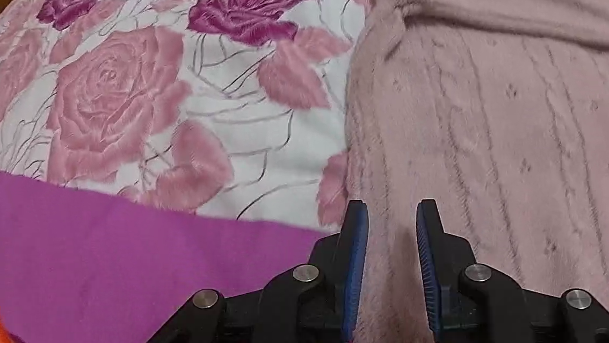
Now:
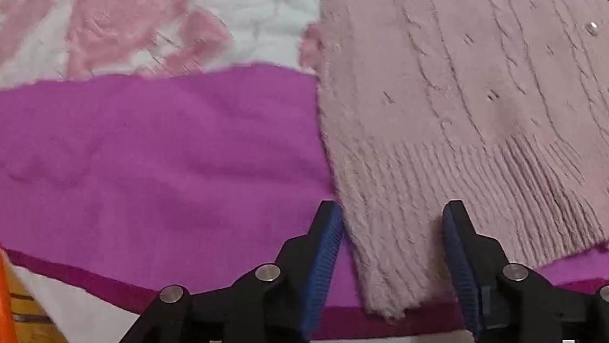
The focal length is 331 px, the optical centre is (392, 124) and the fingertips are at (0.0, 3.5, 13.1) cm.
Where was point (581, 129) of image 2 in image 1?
out of view
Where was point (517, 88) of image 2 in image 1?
[575, 231]
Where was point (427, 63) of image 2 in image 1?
[476, 211]
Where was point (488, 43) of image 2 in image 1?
[547, 170]
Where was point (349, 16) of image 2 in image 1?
[381, 141]
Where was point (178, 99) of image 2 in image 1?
[172, 244]
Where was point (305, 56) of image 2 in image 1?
[326, 207]
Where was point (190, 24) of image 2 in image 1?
[182, 141]
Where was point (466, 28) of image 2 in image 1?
[523, 150]
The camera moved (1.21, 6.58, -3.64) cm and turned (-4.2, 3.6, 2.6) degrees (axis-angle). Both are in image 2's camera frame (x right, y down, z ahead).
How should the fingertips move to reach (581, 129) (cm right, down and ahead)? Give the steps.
In image 1: out of view, so can't triangulate
Estimated depth ≈ 19.6 cm
Right of the camera ≈ 12.6 cm
Down from the camera ≈ 0.3 cm
From the fingertips = (right, down, depth) - fingertips = (12.6, 0.3, 19.6) - (0.0, 3.5, 13.1) = (12.6, -3.2, 6.5) cm
Between the fingers? no
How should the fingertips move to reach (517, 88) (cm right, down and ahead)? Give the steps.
In image 1: (575, 231)
Lens distortion: too large to triangulate
Estimated depth ≈ 20.3 cm
Right of the camera ≈ 8.1 cm
Down from the camera ≈ -2.3 cm
From the fingertips = (right, down, depth) - fingertips = (8.1, -2.3, 20.3) - (0.0, 3.5, 13.1) = (8.1, -5.8, 7.2) cm
Between the fingers? no
